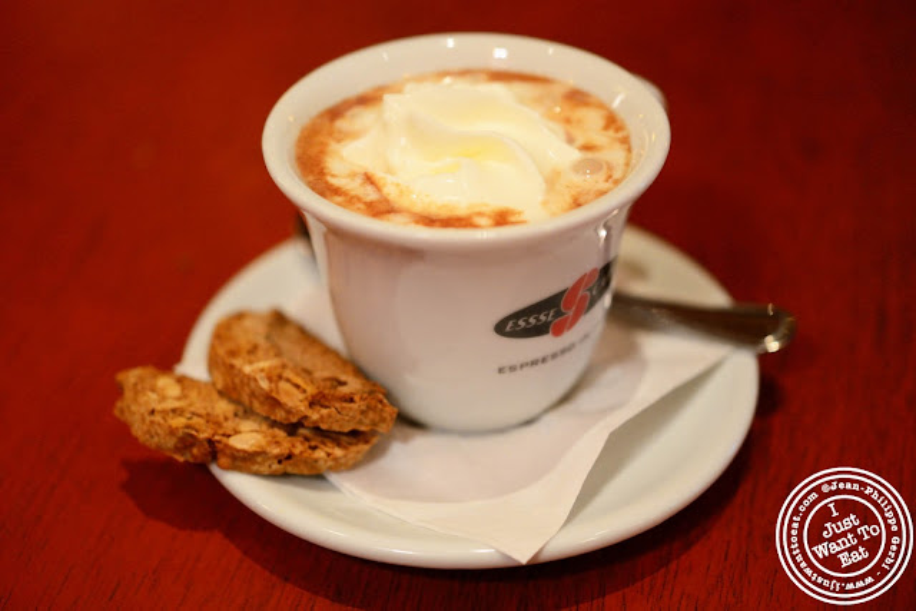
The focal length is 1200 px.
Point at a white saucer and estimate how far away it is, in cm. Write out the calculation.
Pixel: (607, 492)
Opposite edges: (212, 467), (749, 424)
Size in pixels = sqrt((749 - 212)^2 + (467 - 424)^2) = 539 px
Actual size: about 12.9 cm
Distance = focal length * actual size / size in pixels = 1200 * 12.9 / 539 = 28.7 cm
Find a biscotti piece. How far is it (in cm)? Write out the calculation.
Pixel: (226, 429)
Opposite edges: (118, 401), (355, 461)
Size in pixels = sqrt((355 - 118)^2 + (461 - 401)^2) = 244 px
Actual size: about 5.8 cm
Distance = focal length * actual size / size in pixels = 1200 * 5.8 / 244 = 28.5 cm
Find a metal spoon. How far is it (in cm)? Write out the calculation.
Pixel: (699, 318)
Opposite edges: (295, 228), (789, 335)
Size in pixels = sqrt((789 - 295)^2 + (335 - 228)^2) = 505 px
Actual size: about 13.8 cm
Distance = focal length * actual size / size in pixels = 1200 * 13.8 / 505 = 32.8 cm
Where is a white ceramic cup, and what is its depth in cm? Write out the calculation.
Pixel: (468, 279)
Opposite edges: (457, 33), (480, 428)
Size in pixels = sqrt((480 - 457)^2 + (428 - 33)^2) = 396 px
Actual size: about 9.4 cm
Distance = focal length * actual size / size in pixels = 1200 * 9.4 / 396 = 28.5 cm
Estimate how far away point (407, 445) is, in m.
0.303
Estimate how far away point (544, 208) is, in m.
0.277
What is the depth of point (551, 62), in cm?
32.6
